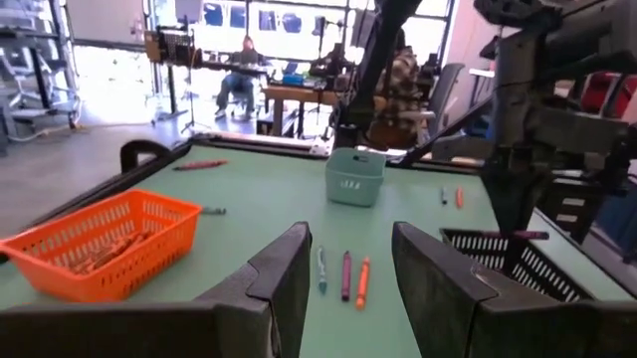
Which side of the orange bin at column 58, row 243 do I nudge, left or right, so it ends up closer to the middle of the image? Left.
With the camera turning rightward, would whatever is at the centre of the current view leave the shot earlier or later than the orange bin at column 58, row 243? Later.
